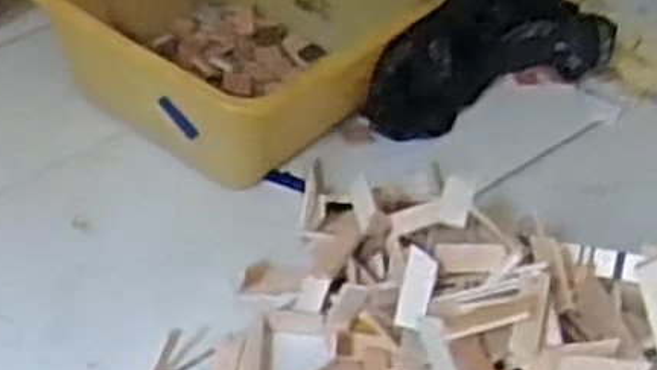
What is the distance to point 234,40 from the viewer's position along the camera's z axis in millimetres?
986

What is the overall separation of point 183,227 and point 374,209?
0.16 metres

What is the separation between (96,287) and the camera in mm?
780

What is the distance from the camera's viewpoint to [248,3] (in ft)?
3.30

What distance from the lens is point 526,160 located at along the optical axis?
930mm

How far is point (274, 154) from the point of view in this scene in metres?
0.85

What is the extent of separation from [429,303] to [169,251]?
0.748 feet

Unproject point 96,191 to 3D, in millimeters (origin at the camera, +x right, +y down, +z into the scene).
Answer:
(-186, 5, 862)

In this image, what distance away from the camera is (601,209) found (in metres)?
0.90

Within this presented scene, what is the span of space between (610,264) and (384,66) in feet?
0.89

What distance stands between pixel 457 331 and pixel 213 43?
0.46 m

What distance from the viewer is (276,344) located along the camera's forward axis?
75.4cm

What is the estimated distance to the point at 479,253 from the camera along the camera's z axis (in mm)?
716

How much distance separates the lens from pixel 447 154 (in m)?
0.92

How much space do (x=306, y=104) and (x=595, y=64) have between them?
29.8 cm

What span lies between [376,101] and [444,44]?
0.07 m

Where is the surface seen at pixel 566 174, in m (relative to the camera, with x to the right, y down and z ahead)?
(0.193, -0.008, 0.923)

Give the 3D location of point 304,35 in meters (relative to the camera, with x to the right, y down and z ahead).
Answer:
(-0.022, -0.134, 1.000)
